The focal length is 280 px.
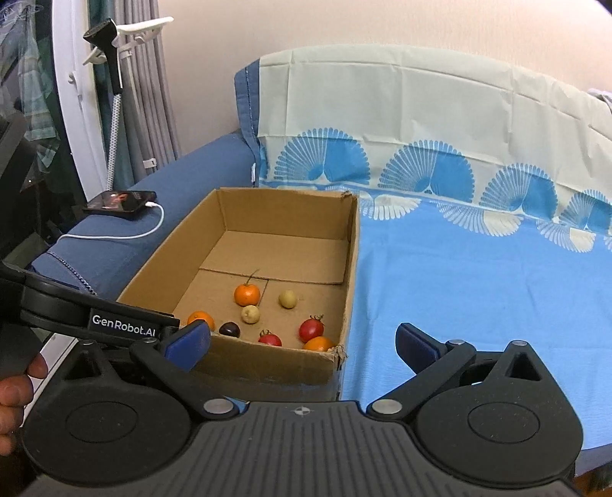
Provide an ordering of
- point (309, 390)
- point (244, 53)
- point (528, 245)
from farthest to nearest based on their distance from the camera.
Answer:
point (244, 53), point (528, 245), point (309, 390)

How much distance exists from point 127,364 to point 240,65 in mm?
1059

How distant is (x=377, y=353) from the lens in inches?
14.99

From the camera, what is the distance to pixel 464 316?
0.421 metres

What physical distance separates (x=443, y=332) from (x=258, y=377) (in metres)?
0.290

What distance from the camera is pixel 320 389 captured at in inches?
11.17

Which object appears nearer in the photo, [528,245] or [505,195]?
[528,245]

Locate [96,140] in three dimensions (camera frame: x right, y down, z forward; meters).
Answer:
(-0.841, -0.472, 0.874)

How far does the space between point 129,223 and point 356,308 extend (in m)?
0.405

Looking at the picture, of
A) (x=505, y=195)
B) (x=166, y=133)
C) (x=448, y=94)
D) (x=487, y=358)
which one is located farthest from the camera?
(x=166, y=133)

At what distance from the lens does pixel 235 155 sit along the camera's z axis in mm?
723

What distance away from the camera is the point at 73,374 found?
2.43 inches

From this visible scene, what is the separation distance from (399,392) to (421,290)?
0.457 meters

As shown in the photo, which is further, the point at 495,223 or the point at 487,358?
the point at 495,223

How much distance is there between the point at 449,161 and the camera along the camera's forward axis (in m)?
0.670

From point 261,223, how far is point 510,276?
0.536 metres

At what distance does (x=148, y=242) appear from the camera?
1.390 feet

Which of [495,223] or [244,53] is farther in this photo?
[244,53]

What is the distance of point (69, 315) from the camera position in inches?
3.85

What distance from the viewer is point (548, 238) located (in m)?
0.562

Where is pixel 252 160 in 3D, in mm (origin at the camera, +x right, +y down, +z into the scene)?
(-144, -273, 778)

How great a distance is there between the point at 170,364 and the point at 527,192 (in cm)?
90.1

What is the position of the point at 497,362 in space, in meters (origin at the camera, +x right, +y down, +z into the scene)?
(0.060, 0.033, 0.069)
